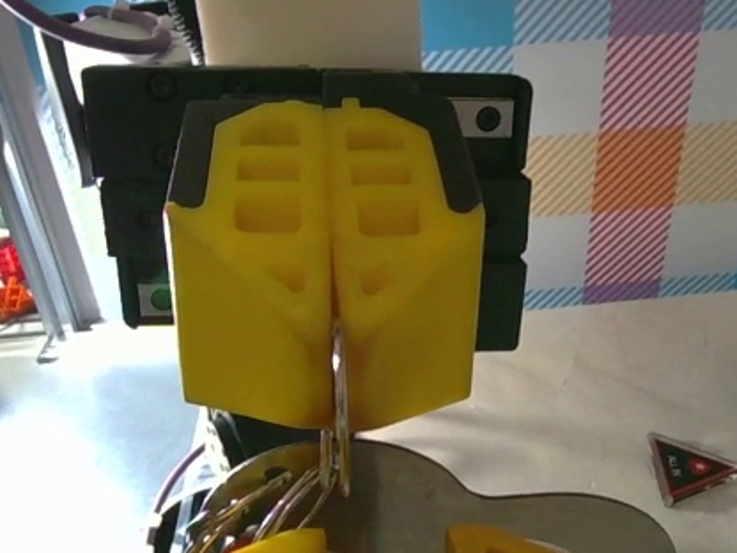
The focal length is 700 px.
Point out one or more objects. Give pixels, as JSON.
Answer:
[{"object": "keyring", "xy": [339, 381]}]

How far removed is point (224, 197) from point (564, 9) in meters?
0.600

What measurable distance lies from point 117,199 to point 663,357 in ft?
1.887

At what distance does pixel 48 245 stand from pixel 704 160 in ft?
2.178

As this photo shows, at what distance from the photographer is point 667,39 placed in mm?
645

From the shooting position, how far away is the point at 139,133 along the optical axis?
15.1cm

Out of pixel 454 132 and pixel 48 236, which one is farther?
pixel 48 236

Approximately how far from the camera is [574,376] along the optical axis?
60.6cm

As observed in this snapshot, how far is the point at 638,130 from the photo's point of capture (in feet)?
2.245

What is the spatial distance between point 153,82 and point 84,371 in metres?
0.583

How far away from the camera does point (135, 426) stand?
0.589 m

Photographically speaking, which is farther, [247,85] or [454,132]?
[247,85]

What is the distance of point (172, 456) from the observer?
55.4 centimetres

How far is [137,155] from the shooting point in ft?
0.500

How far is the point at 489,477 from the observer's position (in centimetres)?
51.1

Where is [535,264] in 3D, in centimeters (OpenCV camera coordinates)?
(18.1, -1.2, 75.2)

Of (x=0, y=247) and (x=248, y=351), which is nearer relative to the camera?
(x=248, y=351)

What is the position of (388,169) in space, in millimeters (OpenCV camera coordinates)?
(3, -18, 119)
